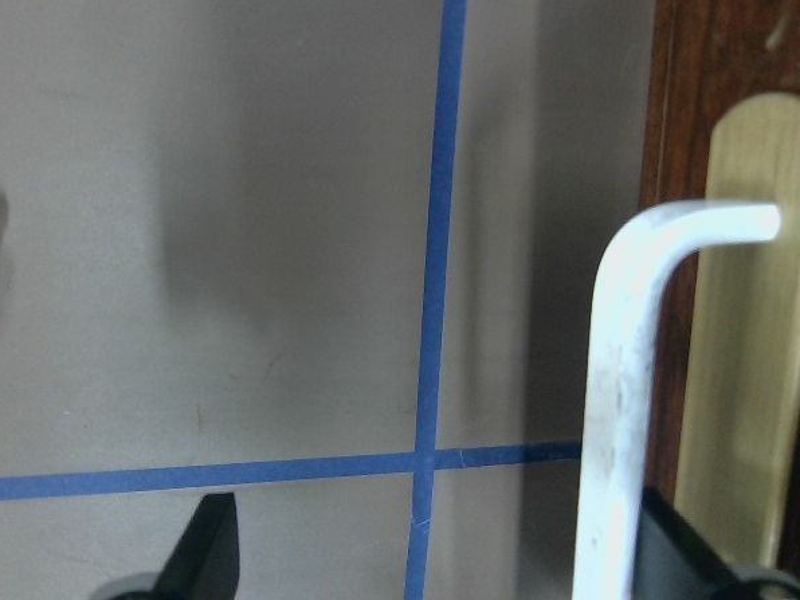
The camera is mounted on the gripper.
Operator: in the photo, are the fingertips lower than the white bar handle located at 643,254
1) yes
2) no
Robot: 1
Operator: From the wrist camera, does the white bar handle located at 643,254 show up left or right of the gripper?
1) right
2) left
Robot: 1
